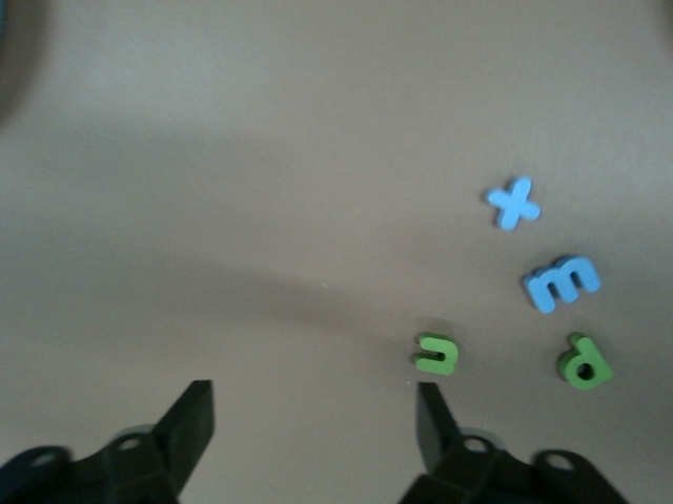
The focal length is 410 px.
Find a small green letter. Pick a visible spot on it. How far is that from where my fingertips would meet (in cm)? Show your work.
Where the fingertips would meet: pixel (314, 410), depth: about 16.4 cm
Small green letter: pixel (583, 364), depth: about 25.0 cm
Ahead = object depth - fingertip depth = 25.0 - 16.4 = 8.6 cm
Right of the fingertips: about 16.1 cm
Down from the fingertips: about 0.5 cm
Distance = sqrt(ahead^2 + right^2 + down^2) = sqrt(8.6^2 + 16.1^2 + 0.5^2) = 18.3 cm
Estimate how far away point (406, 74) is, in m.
0.224
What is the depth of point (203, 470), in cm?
29.7
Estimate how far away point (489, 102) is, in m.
0.224
